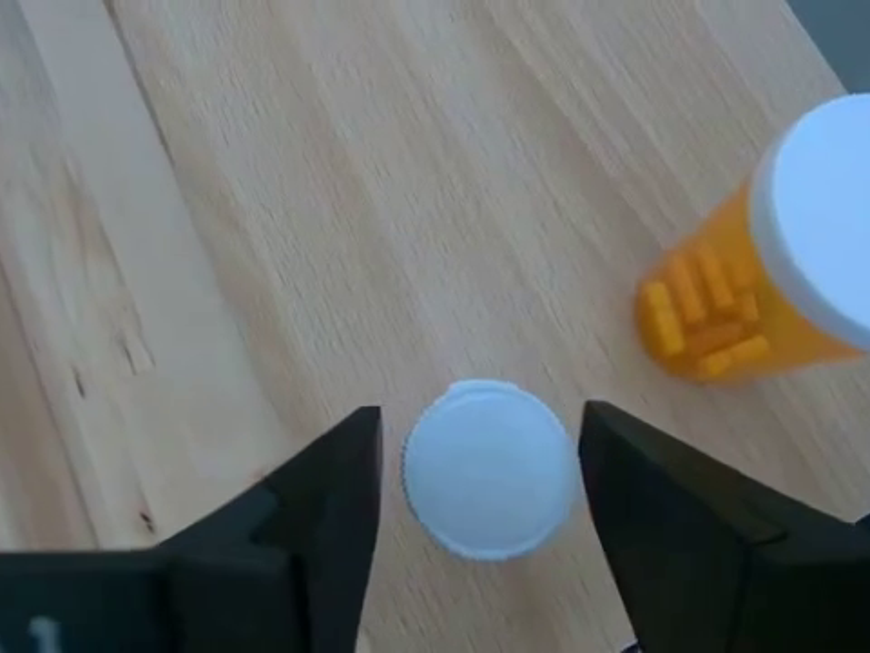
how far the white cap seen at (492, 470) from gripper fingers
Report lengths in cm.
1.9 centimetres
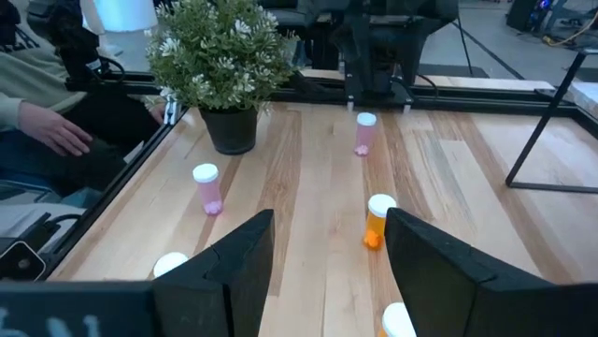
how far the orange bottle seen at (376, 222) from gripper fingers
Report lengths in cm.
20.8 centimetres
